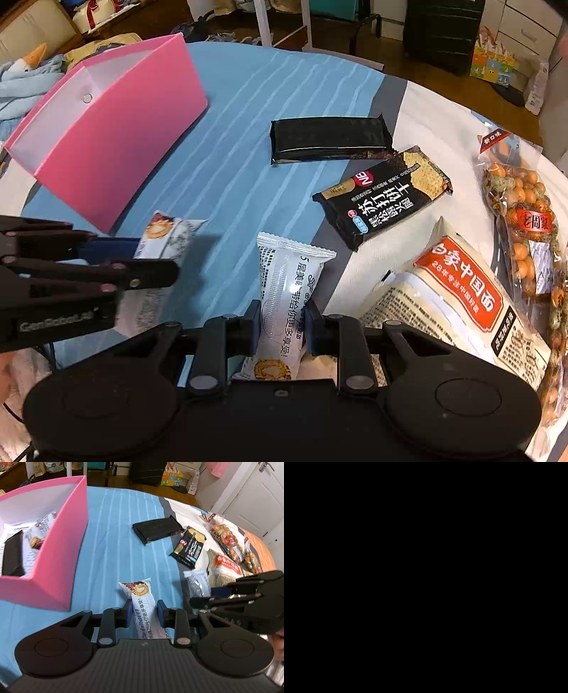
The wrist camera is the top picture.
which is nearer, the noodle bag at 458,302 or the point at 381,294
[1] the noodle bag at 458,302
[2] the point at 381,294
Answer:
[1]
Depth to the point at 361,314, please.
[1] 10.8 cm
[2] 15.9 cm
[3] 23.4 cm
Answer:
[2]
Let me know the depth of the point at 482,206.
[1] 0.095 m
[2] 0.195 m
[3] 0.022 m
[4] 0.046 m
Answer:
[2]
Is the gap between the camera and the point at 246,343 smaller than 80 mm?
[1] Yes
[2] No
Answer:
[2]
